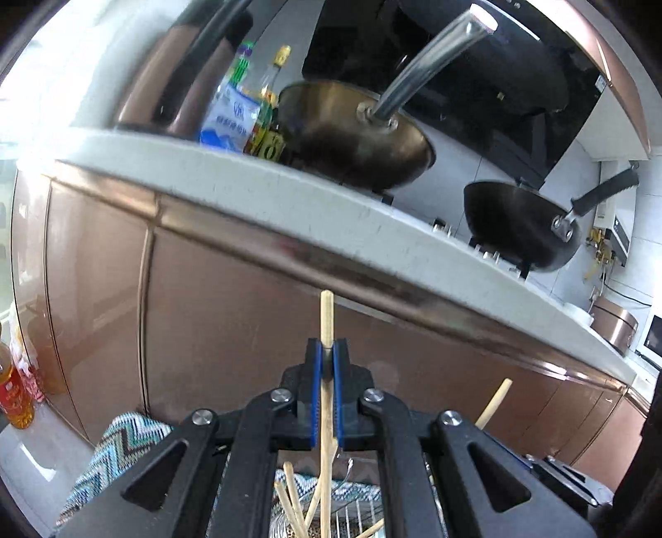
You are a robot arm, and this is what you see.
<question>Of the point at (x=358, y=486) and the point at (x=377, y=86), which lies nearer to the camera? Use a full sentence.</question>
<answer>In this photo, of the point at (x=358, y=486) and the point at (x=377, y=86), the one closer to the camera is the point at (x=358, y=486).</answer>
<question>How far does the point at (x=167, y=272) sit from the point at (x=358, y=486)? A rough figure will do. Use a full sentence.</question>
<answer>The point at (x=358, y=486) and the point at (x=167, y=272) sit about 37 centimetres from each other.</answer>
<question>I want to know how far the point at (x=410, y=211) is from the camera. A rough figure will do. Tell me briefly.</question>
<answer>The depth of the point at (x=410, y=211) is 75 centimetres.</answer>
